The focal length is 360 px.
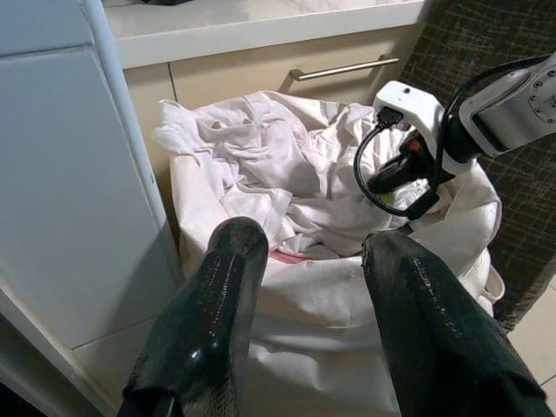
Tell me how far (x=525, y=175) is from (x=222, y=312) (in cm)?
54.1

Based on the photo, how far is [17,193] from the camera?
261mm

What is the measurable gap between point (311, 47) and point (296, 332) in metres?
0.44

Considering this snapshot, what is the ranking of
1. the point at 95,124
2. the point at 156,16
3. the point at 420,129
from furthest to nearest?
the point at 156,16, the point at 420,129, the point at 95,124

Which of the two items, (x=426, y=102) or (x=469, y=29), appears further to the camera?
(x=469, y=29)

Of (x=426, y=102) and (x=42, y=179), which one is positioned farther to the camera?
(x=426, y=102)

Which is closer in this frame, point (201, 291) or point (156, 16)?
point (201, 291)

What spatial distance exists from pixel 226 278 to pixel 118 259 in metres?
0.33

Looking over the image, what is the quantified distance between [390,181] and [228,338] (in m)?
0.33

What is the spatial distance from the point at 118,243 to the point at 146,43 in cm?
26.4

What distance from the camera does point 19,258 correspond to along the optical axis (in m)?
0.29

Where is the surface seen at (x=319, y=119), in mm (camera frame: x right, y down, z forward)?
(51, -119, 479)

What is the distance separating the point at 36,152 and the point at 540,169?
55.5 centimetres

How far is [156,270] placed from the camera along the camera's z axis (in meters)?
0.39

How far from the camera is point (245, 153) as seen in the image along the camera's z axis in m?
0.40

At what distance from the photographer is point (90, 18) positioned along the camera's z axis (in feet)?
0.71

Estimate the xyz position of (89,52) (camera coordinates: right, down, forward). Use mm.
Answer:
(-124, -100, 227)

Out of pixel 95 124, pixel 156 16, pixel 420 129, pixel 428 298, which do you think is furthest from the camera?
pixel 156 16

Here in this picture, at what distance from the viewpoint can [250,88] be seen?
54.5 centimetres

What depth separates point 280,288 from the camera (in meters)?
0.27

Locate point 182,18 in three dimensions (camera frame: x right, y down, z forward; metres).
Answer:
(-0.126, -0.240, 0.447)

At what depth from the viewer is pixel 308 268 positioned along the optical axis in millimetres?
264

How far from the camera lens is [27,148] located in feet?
0.80
